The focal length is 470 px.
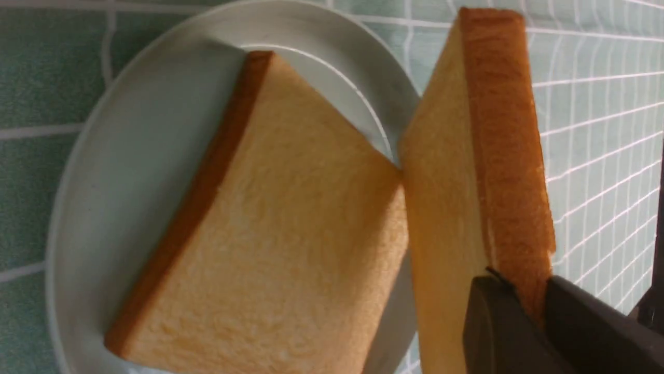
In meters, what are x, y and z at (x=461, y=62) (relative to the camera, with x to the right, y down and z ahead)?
(0.032, -0.033, 0.117)

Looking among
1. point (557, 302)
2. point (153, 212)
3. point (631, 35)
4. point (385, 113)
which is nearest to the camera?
point (557, 302)

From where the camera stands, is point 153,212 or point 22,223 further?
point 153,212

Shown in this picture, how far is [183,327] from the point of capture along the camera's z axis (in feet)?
0.468

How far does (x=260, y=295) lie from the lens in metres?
0.160

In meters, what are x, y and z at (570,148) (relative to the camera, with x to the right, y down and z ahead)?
(0.201, -0.037, 0.400)

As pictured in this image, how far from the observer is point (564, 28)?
36.3cm

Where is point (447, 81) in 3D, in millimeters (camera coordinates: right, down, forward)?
(32, -31, 132)

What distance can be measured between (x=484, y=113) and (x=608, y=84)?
0.408 m

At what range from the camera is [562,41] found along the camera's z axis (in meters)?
0.363

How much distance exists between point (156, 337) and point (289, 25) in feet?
0.389

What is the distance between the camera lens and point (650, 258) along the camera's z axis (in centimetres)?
65.2

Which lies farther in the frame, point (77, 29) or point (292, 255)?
point (292, 255)

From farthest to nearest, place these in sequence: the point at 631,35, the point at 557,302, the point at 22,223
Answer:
the point at 631,35 → the point at 22,223 → the point at 557,302

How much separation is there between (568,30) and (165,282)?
0.361 meters

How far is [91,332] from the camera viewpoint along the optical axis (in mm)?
135

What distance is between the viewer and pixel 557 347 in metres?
0.099

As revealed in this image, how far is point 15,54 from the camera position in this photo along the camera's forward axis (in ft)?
0.406

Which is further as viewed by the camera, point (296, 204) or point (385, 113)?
point (385, 113)

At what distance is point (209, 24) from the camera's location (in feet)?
0.497

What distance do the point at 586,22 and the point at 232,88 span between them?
0.349m

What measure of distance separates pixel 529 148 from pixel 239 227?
0.090 meters
